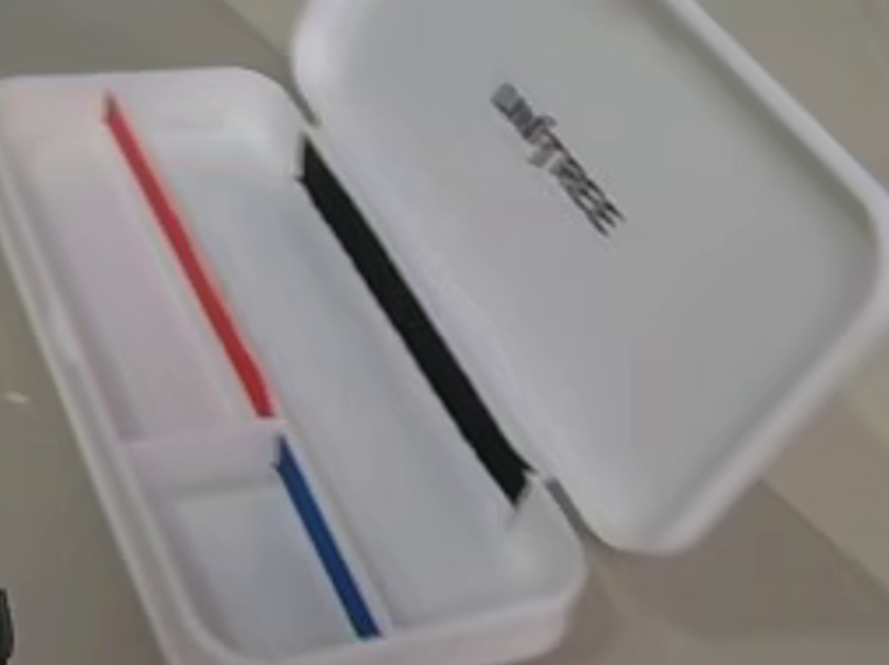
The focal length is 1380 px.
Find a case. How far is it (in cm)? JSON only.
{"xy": [323, 418], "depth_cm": 31.6}
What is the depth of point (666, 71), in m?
0.293
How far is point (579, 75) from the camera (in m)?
0.312
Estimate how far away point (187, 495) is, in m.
0.294
